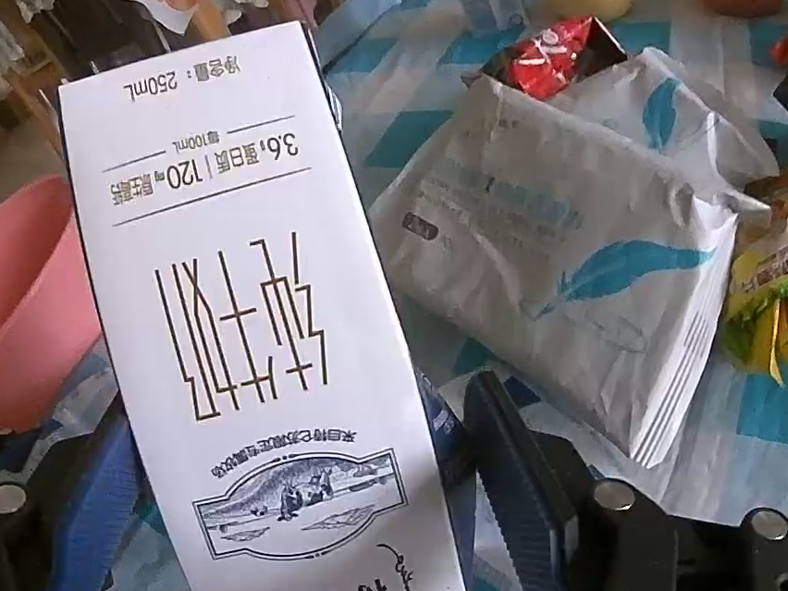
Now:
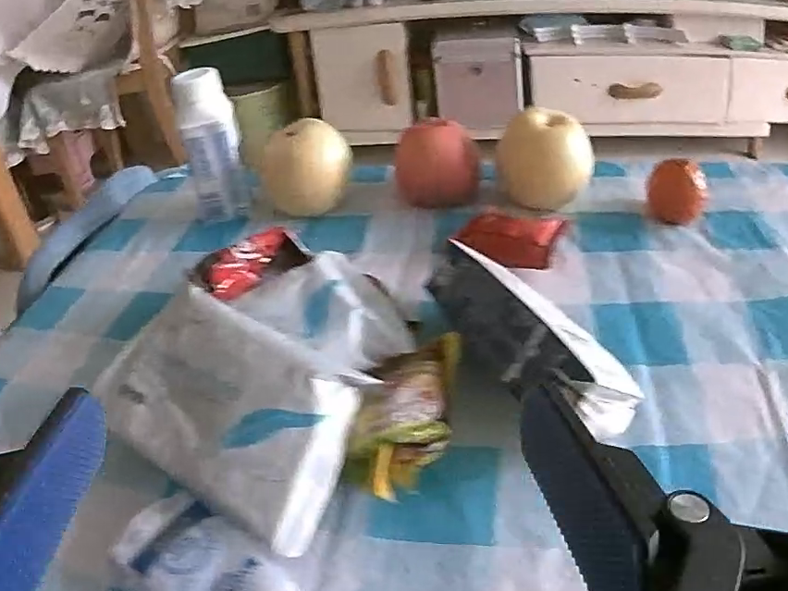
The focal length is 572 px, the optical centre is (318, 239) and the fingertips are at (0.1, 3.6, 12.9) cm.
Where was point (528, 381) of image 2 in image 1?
out of view
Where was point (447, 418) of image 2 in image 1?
out of view
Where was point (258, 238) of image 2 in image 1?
[564, 28]
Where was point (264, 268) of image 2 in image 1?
[571, 67]
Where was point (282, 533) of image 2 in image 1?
[642, 427]
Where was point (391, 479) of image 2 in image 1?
[779, 352]
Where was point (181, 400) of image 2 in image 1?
[494, 231]
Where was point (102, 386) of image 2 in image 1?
[376, 215]
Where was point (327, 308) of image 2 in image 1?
[672, 111]
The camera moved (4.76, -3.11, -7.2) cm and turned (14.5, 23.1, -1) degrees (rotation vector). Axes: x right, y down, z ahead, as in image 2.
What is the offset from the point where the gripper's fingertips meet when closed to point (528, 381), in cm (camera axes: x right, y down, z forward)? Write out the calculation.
Match in image 1: out of view, so can't triangulate
Depth ≈ 24.3 cm
Right of the camera ≈ 9.6 cm
Down from the camera ≈ 6.5 cm
From the fingertips = (right, down, depth) - fingertips = (9.6, 6.5, 24.3) - (0.1, 3.6, 12.9) = (9.5, 2.9, 11.4) cm
Would closing now pinch that exact spot? no
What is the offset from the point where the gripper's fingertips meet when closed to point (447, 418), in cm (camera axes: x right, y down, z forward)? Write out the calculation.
Match in image 1: out of view, so can't triangulate
Depth ≈ 24.6 cm
Right of the camera ≈ 5.8 cm
Down from the camera ≈ 8.1 cm
From the fingertips = (right, down, depth) - fingertips = (5.8, 8.1, 24.6) - (0.1, 3.6, 12.9) = (5.7, 4.5, 11.7) cm
Would closing now pinch that exact spot? no
